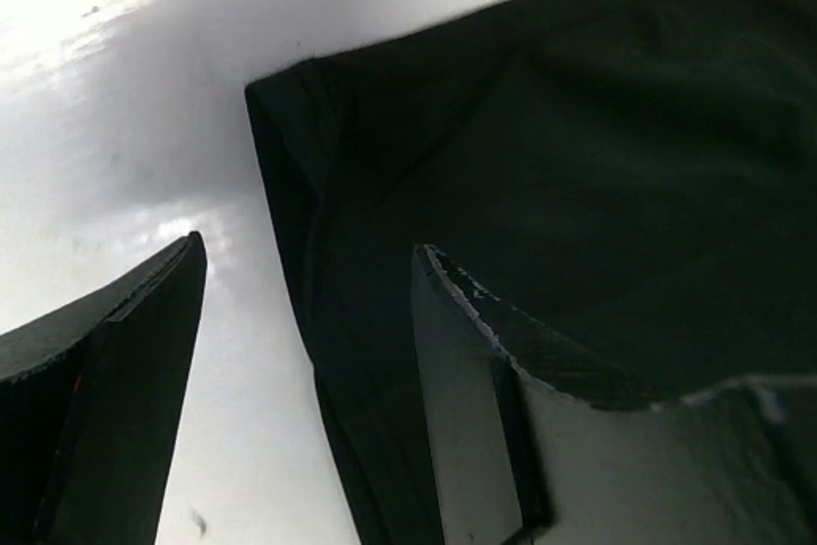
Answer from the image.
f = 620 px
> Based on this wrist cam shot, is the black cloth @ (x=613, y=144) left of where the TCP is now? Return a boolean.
false
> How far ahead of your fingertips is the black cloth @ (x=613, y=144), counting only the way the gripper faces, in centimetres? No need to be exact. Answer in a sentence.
To be level with the black cloth @ (x=613, y=144), the gripper must still advance 5 centimetres.
